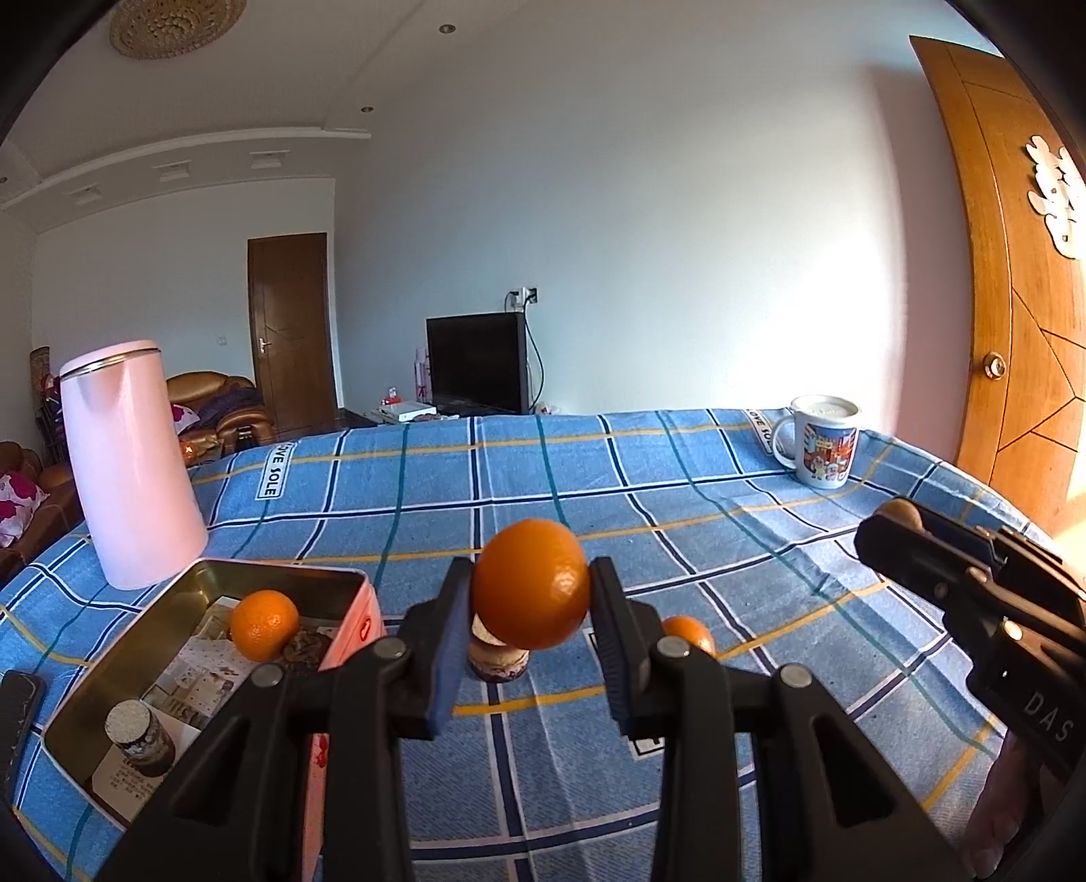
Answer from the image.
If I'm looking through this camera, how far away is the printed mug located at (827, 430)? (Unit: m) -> Approximately 0.383 metres.
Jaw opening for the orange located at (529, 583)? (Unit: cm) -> 3.2 centimetres wide.
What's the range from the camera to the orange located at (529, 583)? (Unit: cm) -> 10.5 centimetres.
